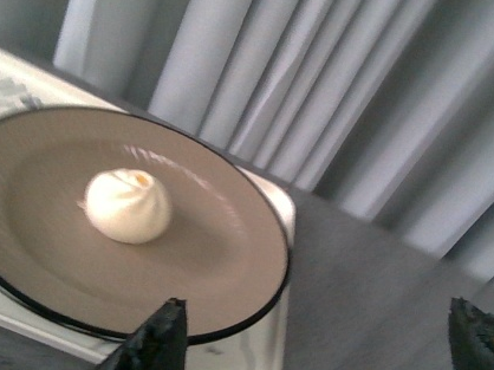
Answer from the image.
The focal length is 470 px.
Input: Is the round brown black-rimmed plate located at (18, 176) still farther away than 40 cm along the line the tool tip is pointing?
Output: no
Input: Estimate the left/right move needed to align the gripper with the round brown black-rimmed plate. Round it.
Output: left by 18 cm
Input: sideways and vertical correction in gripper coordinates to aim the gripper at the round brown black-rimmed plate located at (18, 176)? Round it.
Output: left by 18 cm, then down by 7 cm
